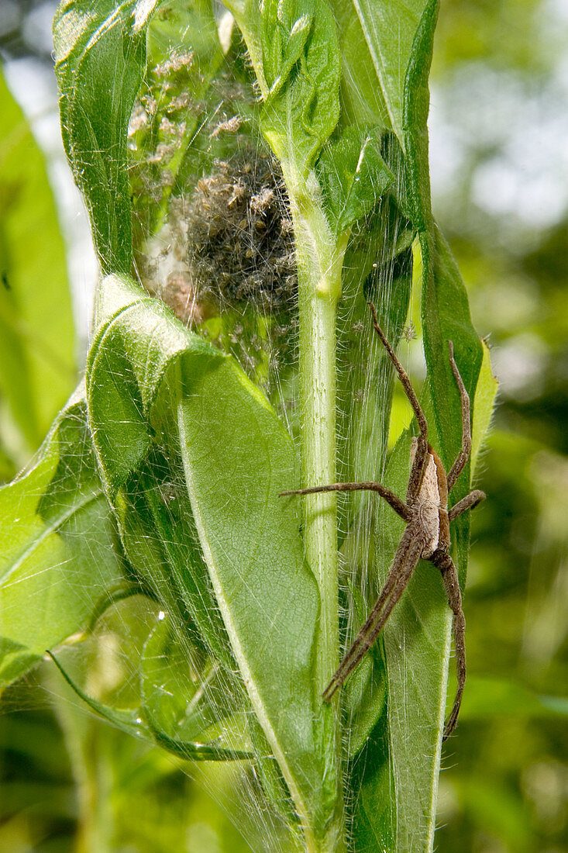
true width of the broad green leaf located at [223, 509]: 1.6 cm
the broad green leaf located at [223, 509] z distance from camera: 7.7 cm
the brown spider located at [416, 530] camera distance: 8.4 cm
the out-of-focus leaf located at [147, 730] camera distance: 8.0 cm
